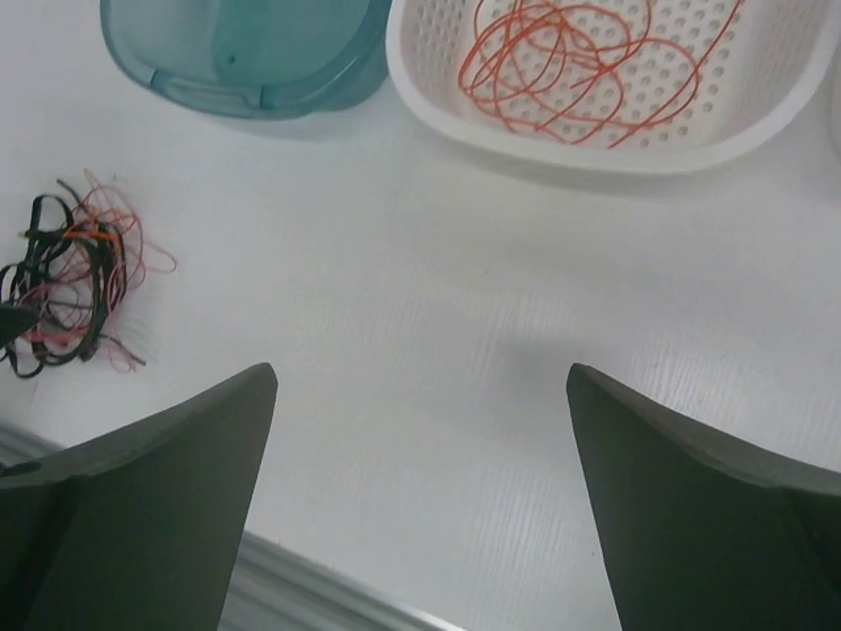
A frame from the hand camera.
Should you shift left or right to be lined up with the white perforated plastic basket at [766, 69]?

Right.

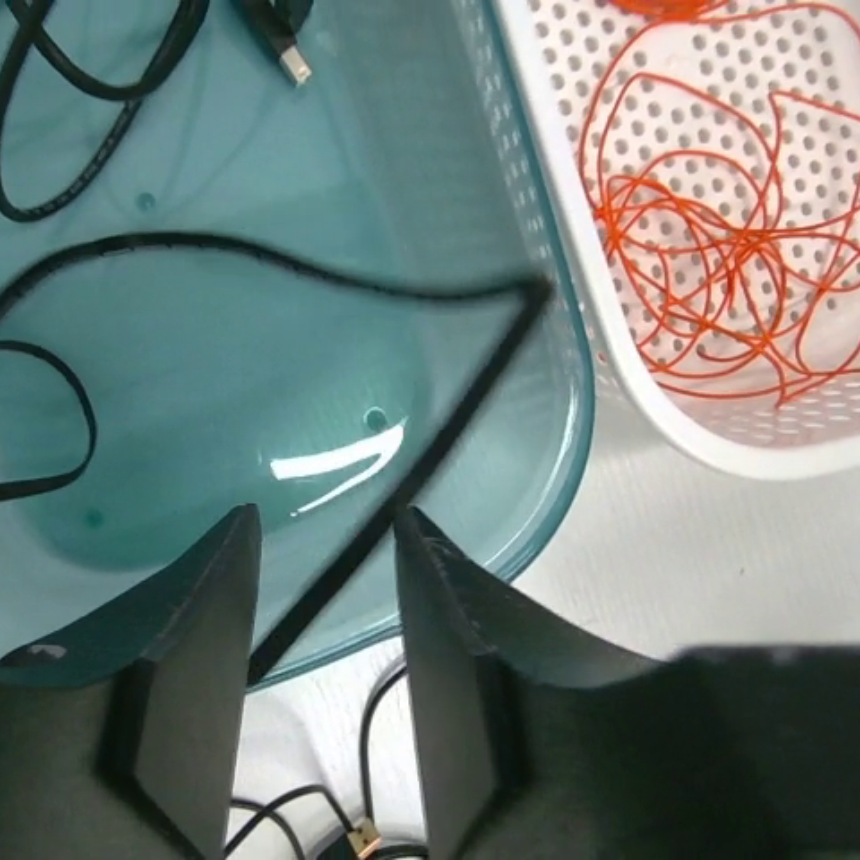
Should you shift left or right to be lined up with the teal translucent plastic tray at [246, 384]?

Left.

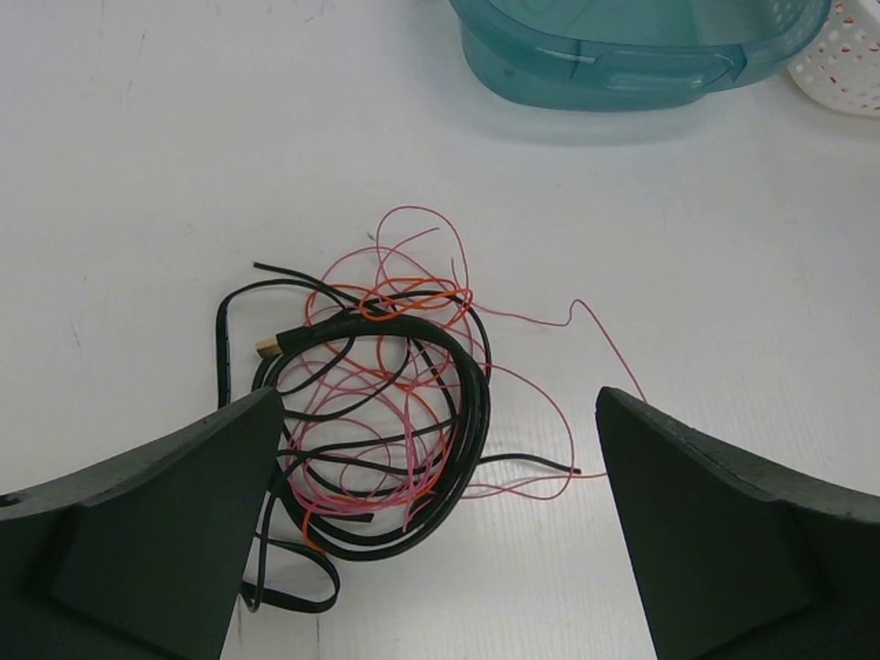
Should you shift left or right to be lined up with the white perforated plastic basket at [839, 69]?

Right.

